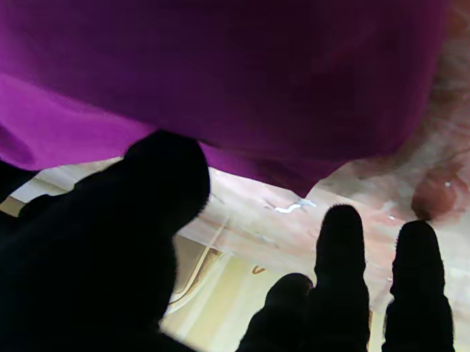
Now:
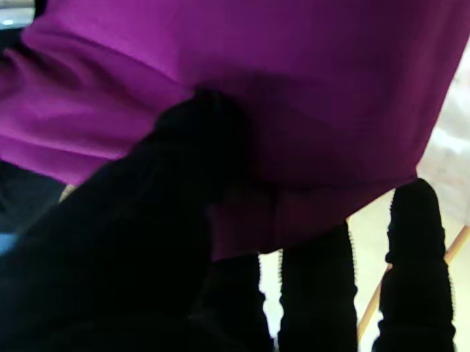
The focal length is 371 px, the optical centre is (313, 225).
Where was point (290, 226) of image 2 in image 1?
moved
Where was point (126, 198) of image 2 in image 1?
on the gripper
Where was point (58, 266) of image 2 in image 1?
on the gripper
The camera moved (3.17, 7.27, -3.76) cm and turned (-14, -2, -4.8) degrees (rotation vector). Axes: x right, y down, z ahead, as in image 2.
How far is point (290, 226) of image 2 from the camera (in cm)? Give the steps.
In image 1: it moved, so can't triangulate
Estimated depth ≈ 12.0 cm
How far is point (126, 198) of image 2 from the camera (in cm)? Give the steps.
In image 1: it moves with the camera, so can't triangulate
Estimated depth ≈ 6.8 cm
